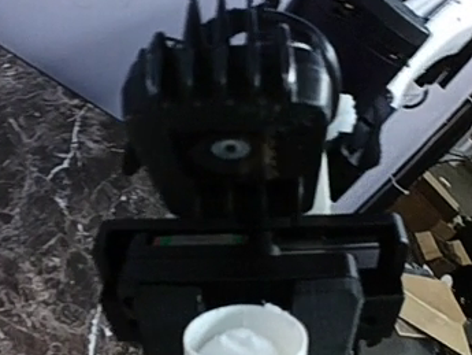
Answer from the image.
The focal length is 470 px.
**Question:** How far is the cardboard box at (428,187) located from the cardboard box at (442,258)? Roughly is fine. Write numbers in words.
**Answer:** fifty-nine centimetres

